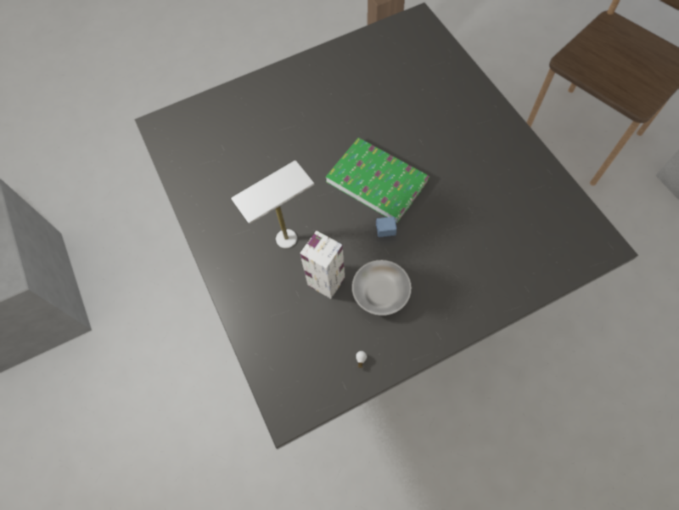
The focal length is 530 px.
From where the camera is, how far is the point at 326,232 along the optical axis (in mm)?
1474

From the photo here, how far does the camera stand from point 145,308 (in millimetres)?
2211

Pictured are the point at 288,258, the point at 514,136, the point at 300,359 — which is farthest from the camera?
the point at 514,136

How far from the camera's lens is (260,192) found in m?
1.240

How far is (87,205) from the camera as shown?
2436 millimetres

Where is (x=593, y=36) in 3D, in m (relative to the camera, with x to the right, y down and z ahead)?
(1.028, -0.884, 2.143)

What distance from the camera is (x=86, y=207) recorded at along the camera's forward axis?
95.70 inches

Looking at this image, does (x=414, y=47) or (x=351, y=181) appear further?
(x=414, y=47)

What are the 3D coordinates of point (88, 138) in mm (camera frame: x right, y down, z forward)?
(-1230, -568, 2599)

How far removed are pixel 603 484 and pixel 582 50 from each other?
5.372 ft

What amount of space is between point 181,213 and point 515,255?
0.938m

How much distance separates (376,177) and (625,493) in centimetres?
141.9

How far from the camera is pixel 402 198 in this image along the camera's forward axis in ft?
4.868

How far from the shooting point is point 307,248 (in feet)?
4.045

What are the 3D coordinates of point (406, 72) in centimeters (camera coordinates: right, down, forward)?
(21.5, -58.7, 171.0)

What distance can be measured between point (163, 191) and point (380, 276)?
1.439 meters

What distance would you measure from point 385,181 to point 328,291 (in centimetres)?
37.8

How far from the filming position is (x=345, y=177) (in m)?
1.521

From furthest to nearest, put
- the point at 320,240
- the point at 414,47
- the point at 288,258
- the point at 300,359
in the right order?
the point at 414,47 > the point at 288,258 > the point at 300,359 > the point at 320,240

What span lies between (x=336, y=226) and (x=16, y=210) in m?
1.301

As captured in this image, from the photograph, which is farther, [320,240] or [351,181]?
[351,181]

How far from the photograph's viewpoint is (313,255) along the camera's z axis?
122.5cm
